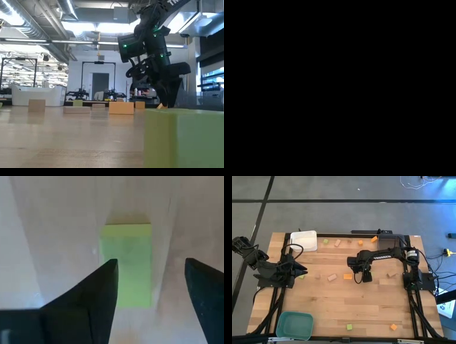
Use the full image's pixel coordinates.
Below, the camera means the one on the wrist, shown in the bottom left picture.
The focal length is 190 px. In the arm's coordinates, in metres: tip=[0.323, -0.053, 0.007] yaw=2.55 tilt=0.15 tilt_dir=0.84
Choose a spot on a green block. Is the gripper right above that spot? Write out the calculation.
Green block: pixel (128, 267)
Going straight down, the gripper lands at: (150, 267)
Offset right in the picture: about -0.012 m
Offset up in the picture: about 0.000 m
Picture right, in the arm's axes = (cos(yaw), sin(yaw)) = (cos(2.55), sin(2.55)) = (-0.830, 0.558)
Picture up, in the arm's axes = (-sin(yaw), cos(yaw)) = (-0.558, -0.830)
Move = offset right * picture right + offset up * picture up = -0.012 * (-0.830, 0.558) + 0.000 * (-0.558, -0.830) = (0.010, -0.007) m
New position = tip + move = (0.323, -0.053) + (0.010, -0.007) = (0.333, -0.060) m
Length of the move = sqrt(0.010^2 + (-0.007)^2) = 0.012 m
Lined up (within 0.02 m)? 0.012 < 0.02, so yes
